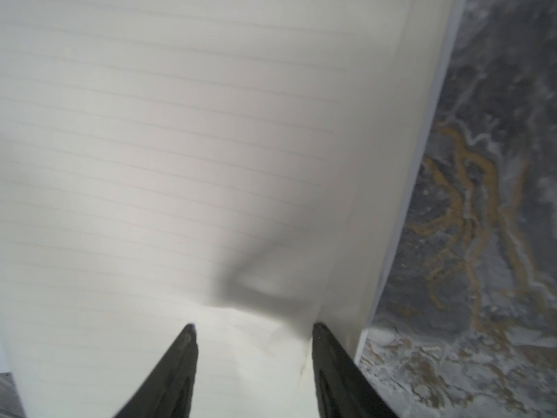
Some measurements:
### Estimate the true distance between point (324, 338) and point (240, 269). I need it in metres.
0.042

### What is the distance between point (400, 240) and point (496, 32), measured point to point? I need it in metres.
0.062

### What's the depth to point (496, 32)? I need it in metres.
0.069

### how far point (491, 308) from point (233, 148)
I need it in metres.
0.112

### Which of point (240, 269) and point (324, 31) is at the greater distance from the camera?
point (240, 269)

### Guess how far point (400, 240) is from the lens. I need it in metres.
0.092

